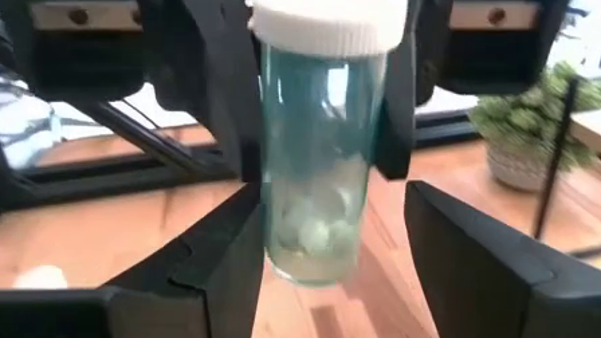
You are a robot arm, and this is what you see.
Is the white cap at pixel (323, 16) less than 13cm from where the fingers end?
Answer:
Yes
